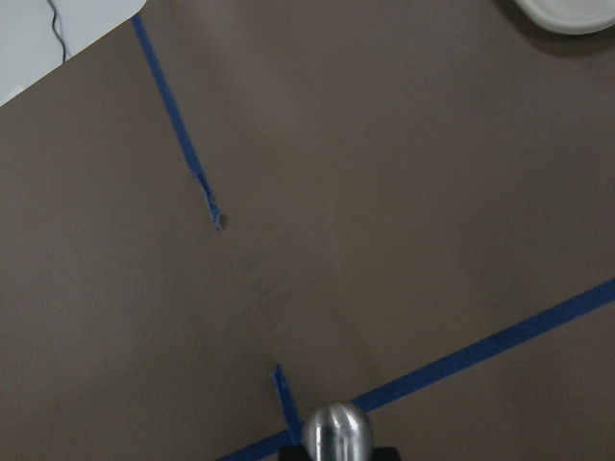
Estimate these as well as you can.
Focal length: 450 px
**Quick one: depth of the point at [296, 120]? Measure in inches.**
The point at [296, 120] sits about 13.0 in away.

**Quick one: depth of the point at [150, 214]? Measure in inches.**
The point at [150, 214] sits about 13.7 in away.

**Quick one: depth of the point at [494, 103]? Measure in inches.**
The point at [494, 103] sits about 11.2 in away.

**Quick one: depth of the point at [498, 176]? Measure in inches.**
The point at [498, 176] sits about 10.6 in away.

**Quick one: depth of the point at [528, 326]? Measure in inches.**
The point at [528, 326] sits about 9.5 in away.

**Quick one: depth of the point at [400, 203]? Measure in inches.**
The point at [400, 203] sits about 11.2 in away.

